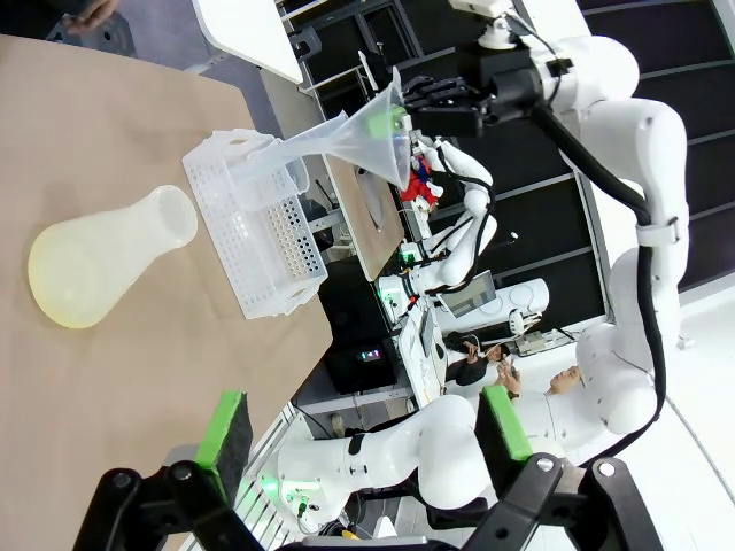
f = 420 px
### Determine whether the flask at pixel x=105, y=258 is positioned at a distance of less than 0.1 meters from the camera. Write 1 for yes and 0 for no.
0

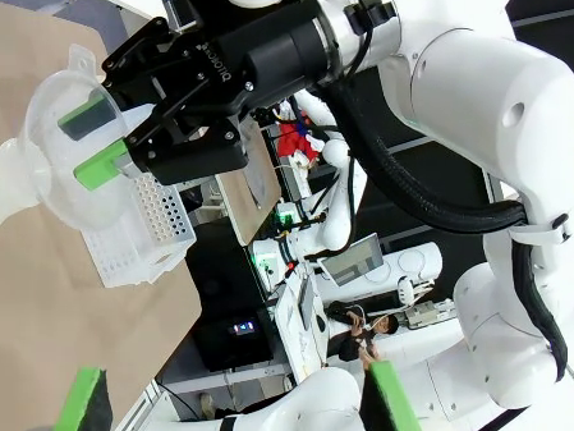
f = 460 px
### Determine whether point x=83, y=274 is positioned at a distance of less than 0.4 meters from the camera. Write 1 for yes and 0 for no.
0

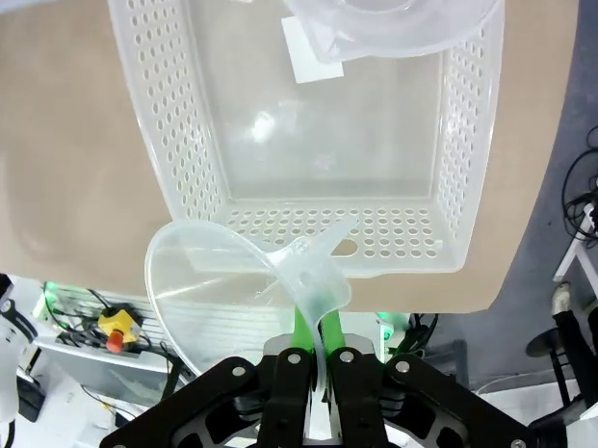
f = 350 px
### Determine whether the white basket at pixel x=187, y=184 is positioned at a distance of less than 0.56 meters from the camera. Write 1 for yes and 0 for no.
1

